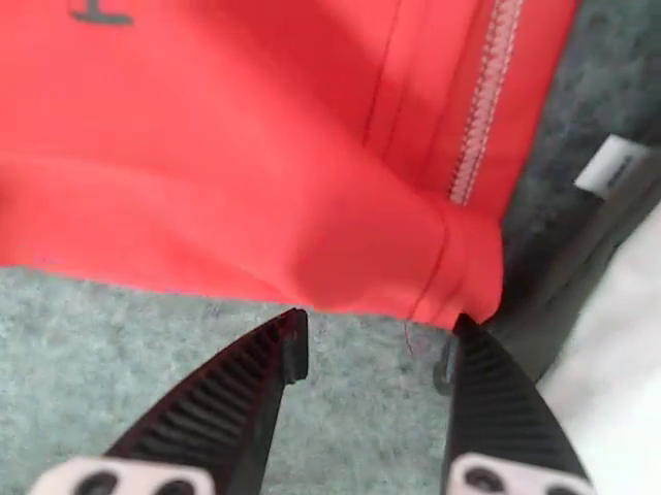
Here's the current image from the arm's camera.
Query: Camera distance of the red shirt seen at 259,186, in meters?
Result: I'd say 0.125 meters.
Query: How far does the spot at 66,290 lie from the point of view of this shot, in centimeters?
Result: Around 15.4 centimeters.
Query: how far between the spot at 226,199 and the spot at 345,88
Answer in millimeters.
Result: I'd say 44 millimeters.
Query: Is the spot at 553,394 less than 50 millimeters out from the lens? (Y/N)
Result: N
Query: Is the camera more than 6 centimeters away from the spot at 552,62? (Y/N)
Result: Y
